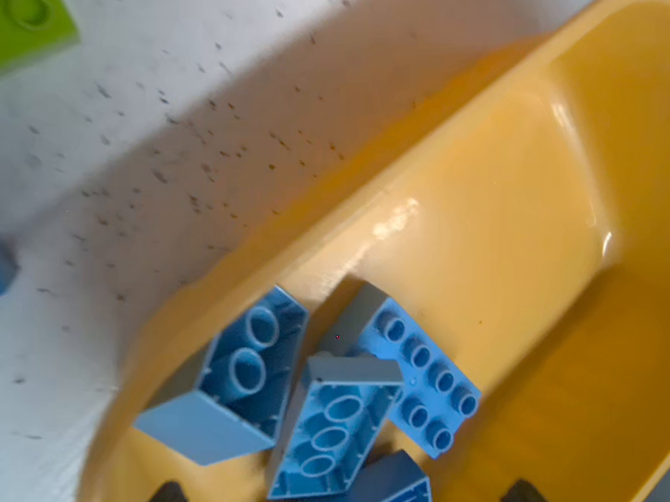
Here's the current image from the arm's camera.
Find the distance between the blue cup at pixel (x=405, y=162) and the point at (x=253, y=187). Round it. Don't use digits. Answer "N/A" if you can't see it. N/A
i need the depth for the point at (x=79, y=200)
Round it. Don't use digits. sixteen centimetres
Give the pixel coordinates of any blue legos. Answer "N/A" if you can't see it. (x=328, y=425)
